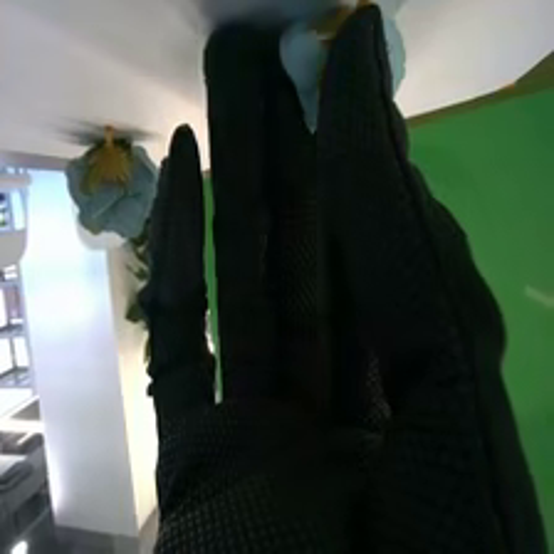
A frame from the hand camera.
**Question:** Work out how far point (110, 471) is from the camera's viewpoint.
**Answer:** About 266.9 centimetres.

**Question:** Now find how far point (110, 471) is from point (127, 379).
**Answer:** About 52.9 centimetres.

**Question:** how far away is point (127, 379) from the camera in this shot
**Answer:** About 266.3 centimetres.

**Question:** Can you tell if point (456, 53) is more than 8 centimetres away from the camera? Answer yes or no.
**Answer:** Yes.

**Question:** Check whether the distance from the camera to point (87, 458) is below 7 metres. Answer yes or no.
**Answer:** Yes.

